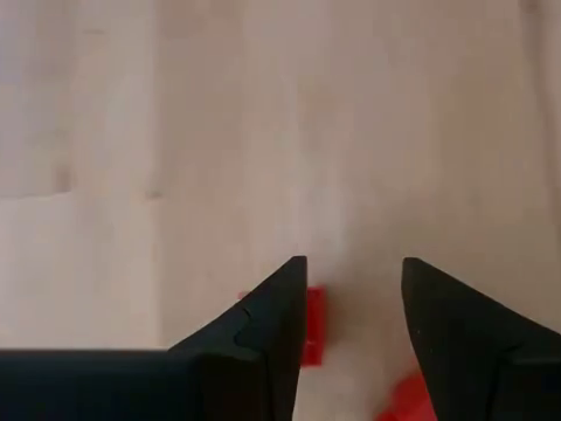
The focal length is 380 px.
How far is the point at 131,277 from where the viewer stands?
192 millimetres

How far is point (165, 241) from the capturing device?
0.19 m

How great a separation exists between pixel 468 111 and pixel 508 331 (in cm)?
13.8

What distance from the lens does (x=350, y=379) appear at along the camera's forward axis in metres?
0.16

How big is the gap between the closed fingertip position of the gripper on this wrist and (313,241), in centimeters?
6.9

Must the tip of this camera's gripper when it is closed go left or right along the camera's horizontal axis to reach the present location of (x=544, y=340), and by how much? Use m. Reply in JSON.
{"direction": "right", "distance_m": 0.022}

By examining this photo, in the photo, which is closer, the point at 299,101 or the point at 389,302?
the point at 389,302

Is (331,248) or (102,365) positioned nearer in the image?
(102,365)

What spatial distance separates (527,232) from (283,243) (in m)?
0.11

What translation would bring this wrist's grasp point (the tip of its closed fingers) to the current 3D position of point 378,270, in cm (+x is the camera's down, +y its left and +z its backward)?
(0.7, -2.3, -6.1)

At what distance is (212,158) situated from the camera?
0.19 m

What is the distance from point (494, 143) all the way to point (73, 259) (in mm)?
213

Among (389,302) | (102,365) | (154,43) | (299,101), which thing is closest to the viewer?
(102,365)

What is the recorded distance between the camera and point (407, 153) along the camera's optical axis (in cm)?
17.4

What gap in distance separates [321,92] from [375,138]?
3.6 centimetres

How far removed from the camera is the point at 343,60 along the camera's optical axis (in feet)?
0.62

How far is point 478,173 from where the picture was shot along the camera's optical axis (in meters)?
0.17

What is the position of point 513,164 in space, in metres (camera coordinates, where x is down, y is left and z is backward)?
(-0.021, -0.107, -0.163)

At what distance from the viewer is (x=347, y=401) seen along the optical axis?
6.38 inches

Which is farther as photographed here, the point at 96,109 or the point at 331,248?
the point at 96,109

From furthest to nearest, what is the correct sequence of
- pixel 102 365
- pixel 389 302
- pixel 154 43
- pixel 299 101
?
pixel 154 43 → pixel 299 101 → pixel 389 302 → pixel 102 365

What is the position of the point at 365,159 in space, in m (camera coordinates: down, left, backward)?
(-0.024, -0.041, -0.178)

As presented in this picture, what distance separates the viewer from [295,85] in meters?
0.19

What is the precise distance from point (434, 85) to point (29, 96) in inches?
8.53

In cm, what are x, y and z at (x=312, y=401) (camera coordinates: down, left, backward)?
(8.5, -1.4, -16.5)

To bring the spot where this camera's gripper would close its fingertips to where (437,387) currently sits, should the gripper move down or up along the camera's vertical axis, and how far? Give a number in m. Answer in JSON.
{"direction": "down", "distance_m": 0.018}

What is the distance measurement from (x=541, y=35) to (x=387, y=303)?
0.15 meters
